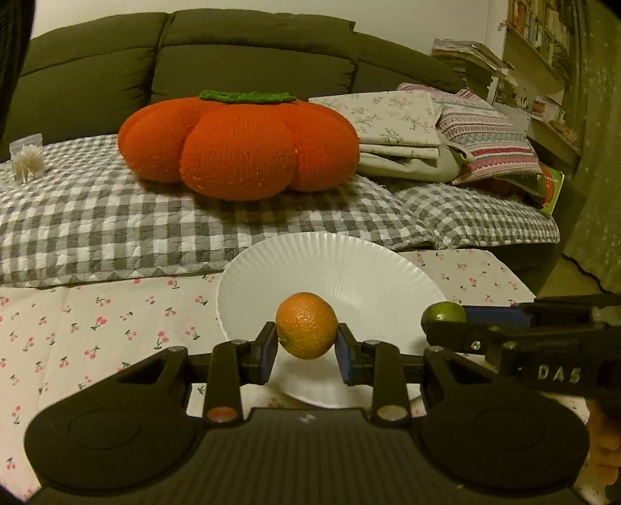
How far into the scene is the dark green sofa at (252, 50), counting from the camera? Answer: roughly 64.0 centimetres
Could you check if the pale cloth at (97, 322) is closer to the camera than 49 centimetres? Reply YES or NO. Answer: YES
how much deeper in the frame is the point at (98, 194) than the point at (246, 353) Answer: roughly 17.3 centimetres
